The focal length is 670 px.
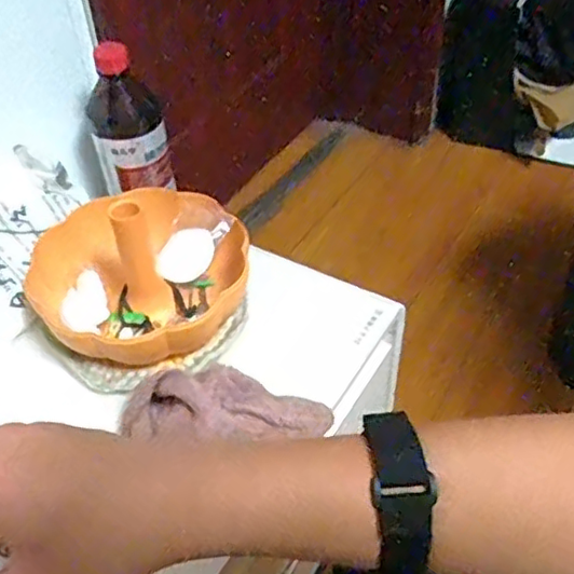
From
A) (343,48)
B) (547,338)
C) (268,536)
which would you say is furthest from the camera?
(343,48)

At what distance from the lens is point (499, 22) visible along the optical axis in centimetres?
128.1

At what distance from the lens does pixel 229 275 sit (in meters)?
0.61

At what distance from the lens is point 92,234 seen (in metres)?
0.63

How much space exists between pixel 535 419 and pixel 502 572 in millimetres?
72

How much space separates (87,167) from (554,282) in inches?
24.63

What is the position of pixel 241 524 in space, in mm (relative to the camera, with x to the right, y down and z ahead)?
(-21, 107, 297)

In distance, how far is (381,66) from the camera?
1.45m

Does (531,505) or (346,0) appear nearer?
(531,505)

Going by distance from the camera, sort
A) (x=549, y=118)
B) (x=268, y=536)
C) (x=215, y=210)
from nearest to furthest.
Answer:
(x=268, y=536) < (x=215, y=210) < (x=549, y=118)

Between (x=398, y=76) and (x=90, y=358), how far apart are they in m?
1.12

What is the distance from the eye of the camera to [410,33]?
4.487 ft

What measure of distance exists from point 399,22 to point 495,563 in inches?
50.11

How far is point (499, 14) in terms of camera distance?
4.177 ft

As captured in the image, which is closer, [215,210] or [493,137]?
[215,210]

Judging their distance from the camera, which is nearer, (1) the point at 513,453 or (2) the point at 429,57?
(1) the point at 513,453

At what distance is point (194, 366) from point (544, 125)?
1.02 m

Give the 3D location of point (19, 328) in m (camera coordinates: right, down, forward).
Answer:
(-0.232, 0.036, 0.588)

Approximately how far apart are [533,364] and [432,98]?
0.69 metres

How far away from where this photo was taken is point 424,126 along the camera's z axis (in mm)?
1489

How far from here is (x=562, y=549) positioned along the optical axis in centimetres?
29.5

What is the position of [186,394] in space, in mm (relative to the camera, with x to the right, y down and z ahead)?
(-71, 76, 472)

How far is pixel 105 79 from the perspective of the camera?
0.59 meters
